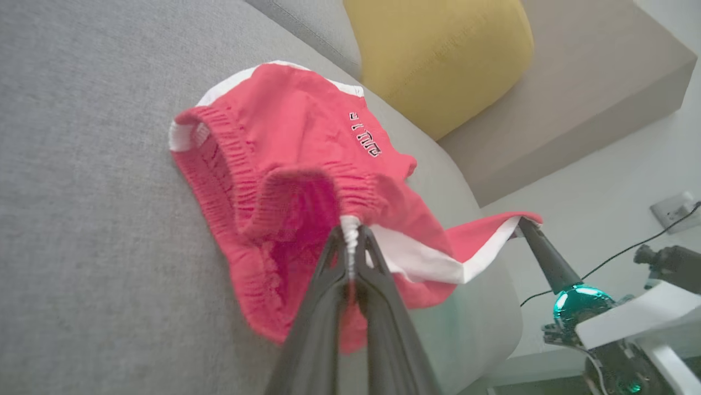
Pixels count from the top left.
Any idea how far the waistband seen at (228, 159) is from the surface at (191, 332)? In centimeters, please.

Around 9 cm, point to point.

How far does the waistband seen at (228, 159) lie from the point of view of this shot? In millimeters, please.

About 143 mm from the camera.

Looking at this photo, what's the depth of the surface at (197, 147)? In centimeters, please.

The depth is 16 cm.

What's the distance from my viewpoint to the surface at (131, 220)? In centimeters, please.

13 cm from the camera.

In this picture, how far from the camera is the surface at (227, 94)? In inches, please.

Looks like 7 in.

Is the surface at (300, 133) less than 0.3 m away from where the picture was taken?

Yes

